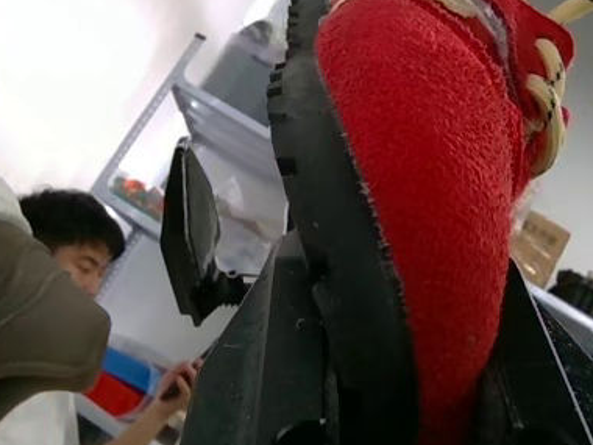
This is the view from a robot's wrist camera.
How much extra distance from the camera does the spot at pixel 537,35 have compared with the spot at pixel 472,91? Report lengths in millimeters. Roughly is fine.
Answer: 21mm
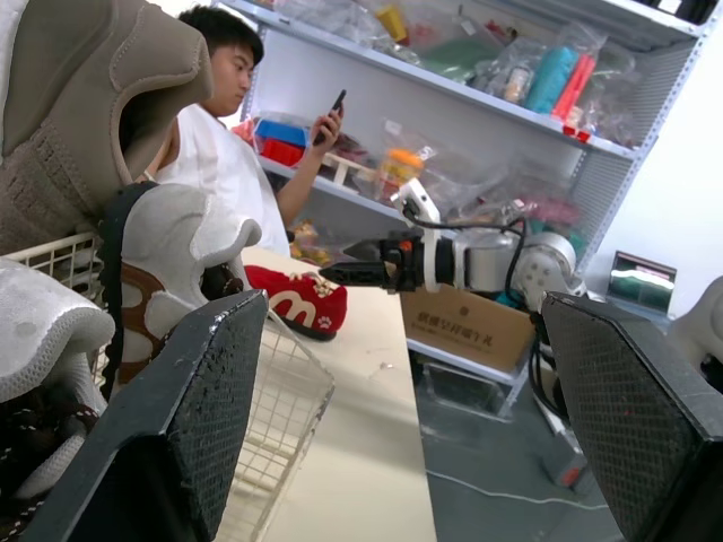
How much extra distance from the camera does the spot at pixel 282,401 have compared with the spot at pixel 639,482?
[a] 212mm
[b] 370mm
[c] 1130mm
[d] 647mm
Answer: [b] 370mm
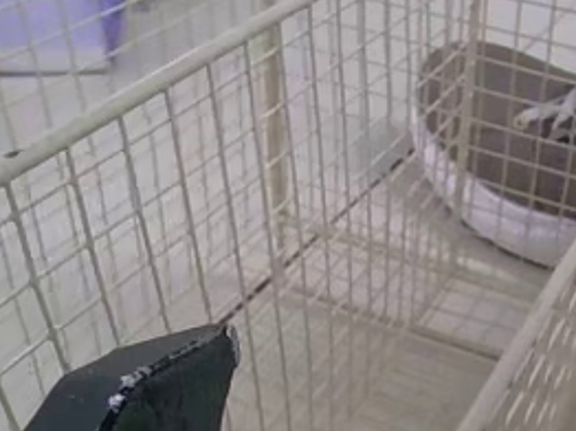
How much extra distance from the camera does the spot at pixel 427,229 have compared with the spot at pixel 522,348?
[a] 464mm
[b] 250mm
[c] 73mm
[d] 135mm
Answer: [b] 250mm
